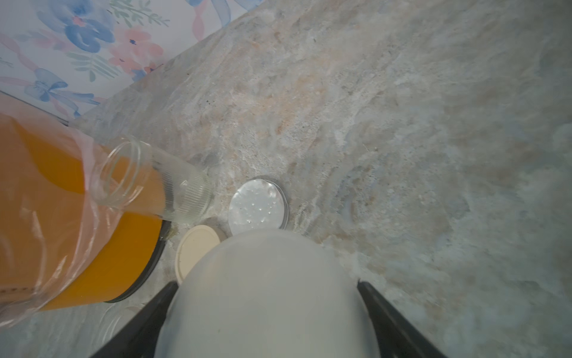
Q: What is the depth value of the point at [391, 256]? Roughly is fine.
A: About 0.19 m from the camera.
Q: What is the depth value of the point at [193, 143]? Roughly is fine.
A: About 0.37 m from the camera.
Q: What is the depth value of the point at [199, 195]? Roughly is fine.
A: About 0.28 m from the camera.
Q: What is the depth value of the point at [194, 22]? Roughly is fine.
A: About 0.45 m from the camera.
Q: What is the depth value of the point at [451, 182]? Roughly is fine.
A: About 0.19 m from the camera.
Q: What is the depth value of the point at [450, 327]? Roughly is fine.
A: About 0.16 m from the camera.
